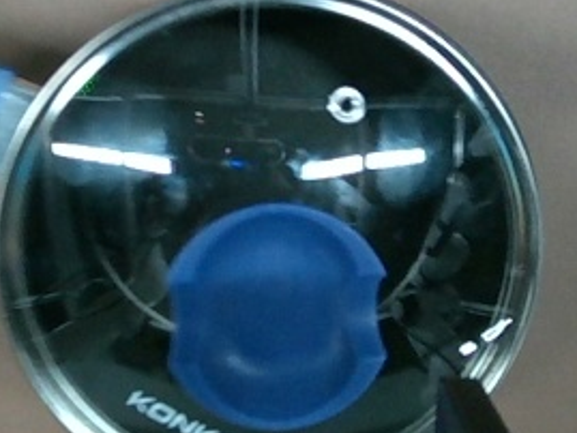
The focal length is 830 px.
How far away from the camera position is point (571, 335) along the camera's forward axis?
37.4cm

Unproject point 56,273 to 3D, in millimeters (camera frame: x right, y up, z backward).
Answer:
(-75, -18, -271)

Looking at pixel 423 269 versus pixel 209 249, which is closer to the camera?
pixel 209 249

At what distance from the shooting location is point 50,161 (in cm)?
25.7

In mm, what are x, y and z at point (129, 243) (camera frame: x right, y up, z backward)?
(-54, -9, -280)

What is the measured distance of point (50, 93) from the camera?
24.6 cm

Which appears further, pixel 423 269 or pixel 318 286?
pixel 423 269

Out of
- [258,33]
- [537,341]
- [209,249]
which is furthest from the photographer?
[537,341]

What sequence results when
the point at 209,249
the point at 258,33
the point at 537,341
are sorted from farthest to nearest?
1. the point at 537,341
2. the point at 258,33
3. the point at 209,249

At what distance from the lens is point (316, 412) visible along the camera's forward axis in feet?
0.74

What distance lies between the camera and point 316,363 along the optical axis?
227 mm

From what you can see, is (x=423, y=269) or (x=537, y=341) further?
(x=537, y=341)

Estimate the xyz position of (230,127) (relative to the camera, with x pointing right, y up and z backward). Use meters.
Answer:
(-0.019, 0.030, -0.274)

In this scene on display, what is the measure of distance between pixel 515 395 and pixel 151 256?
187 mm

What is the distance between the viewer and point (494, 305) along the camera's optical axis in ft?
0.92

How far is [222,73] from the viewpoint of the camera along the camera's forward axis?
0.881ft

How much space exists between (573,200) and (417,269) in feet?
0.36

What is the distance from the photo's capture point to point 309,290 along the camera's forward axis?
0.734 feet

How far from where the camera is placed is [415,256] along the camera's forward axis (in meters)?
0.28

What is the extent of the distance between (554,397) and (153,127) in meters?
0.22

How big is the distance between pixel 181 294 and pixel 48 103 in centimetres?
7.5

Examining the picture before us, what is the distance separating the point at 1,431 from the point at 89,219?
0.15 m

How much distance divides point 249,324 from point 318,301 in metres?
0.02
